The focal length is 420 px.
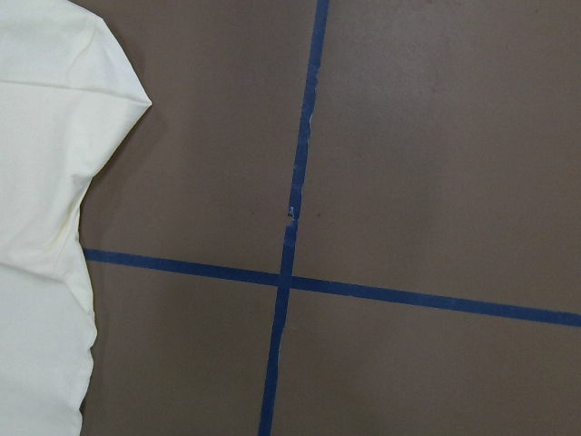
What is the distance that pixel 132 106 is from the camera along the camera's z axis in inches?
14.07

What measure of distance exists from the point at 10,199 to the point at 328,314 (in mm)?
288

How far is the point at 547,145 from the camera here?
33.4 cm

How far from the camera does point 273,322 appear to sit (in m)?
0.34

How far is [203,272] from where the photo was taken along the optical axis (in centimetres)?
35.0

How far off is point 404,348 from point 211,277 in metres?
0.17

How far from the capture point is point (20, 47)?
374 millimetres

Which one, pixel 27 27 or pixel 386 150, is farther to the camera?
pixel 27 27

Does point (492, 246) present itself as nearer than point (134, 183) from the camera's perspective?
Yes

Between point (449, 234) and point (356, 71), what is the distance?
154 mm

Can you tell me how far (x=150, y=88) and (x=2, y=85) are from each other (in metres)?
0.14

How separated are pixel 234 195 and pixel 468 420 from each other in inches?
10.15

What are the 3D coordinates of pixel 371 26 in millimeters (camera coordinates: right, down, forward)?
(67, -158, 350)

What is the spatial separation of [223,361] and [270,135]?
7.51 inches

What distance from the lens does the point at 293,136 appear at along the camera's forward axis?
0.35m

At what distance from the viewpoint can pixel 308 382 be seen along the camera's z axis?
33.8cm

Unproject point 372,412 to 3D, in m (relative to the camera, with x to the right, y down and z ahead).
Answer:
(0.064, 0.156, 0.333)

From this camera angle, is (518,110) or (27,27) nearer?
(518,110)

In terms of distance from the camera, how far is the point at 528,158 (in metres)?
0.33

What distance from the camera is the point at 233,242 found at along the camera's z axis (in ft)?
1.15

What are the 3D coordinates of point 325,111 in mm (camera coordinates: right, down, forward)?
(28, -88, 349)
